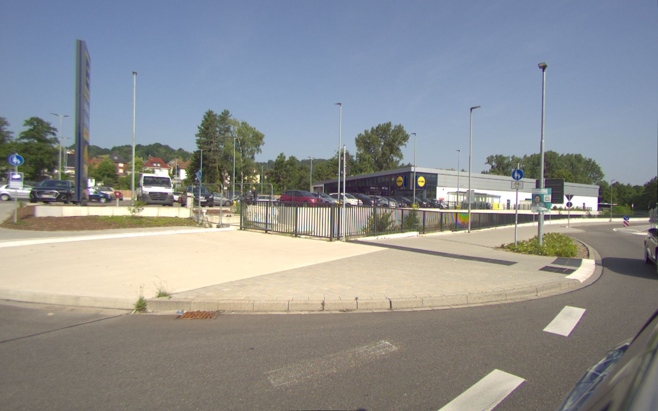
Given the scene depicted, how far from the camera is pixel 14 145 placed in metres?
77.5

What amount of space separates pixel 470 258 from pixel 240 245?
655 cm

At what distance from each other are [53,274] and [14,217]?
1271cm

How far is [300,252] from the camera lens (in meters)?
9.26

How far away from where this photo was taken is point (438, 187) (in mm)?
62756

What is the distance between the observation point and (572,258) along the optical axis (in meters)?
9.88

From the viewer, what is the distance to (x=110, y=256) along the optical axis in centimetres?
814

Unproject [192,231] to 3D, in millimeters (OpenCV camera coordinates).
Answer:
(-5336, 1172, 13728)

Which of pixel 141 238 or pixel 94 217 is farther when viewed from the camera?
pixel 94 217

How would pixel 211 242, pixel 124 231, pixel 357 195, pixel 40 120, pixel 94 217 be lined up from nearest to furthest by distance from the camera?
pixel 211 242 < pixel 124 231 < pixel 94 217 < pixel 357 195 < pixel 40 120

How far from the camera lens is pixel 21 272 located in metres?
6.30

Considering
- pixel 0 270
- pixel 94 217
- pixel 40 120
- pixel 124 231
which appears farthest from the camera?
pixel 40 120

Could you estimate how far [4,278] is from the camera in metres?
5.89

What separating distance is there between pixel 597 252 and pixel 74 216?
21429 mm

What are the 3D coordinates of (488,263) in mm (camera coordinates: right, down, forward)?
(3954, 1433, 8193)

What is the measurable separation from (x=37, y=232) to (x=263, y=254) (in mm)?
9201

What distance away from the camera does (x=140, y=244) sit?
9962 mm

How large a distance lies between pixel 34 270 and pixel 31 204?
16738 mm

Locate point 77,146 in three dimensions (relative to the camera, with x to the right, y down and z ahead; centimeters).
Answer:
(-1217, -260, 1678)

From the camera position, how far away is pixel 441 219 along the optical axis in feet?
64.7

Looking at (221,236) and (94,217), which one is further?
(94,217)

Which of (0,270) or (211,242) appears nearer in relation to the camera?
(0,270)

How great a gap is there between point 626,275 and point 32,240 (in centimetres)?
1575
